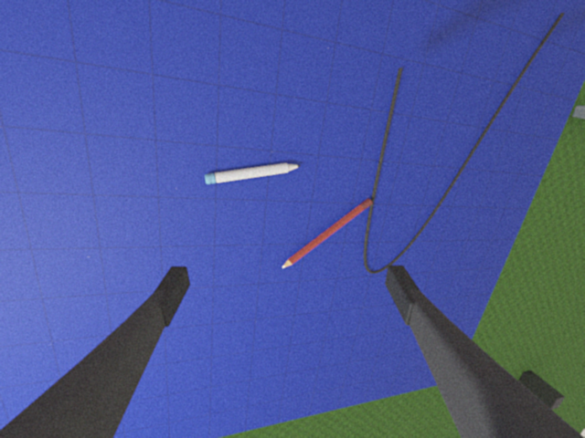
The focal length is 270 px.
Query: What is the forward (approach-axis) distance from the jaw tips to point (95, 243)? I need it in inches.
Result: 6.0 in
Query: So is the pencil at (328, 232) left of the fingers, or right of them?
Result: right
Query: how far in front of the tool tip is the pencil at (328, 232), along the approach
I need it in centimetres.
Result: 21.4 cm
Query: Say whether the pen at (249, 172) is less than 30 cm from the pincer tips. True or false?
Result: true
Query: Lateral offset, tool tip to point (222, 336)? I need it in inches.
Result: 3.6 in to the left
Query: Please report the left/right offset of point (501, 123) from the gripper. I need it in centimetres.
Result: 30.1 cm to the right
